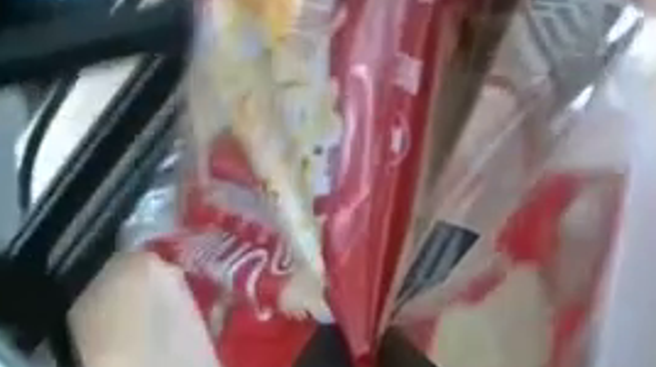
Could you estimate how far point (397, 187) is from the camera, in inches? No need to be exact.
4 in, roughly.

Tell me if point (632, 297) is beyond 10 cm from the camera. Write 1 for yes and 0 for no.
1

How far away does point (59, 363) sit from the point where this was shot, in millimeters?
440 mm or so.

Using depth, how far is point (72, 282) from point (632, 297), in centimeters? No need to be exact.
Approximately 31 cm.

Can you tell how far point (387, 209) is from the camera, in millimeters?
It's 109 mm away.

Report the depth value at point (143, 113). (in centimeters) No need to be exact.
Roughly 46 cm.

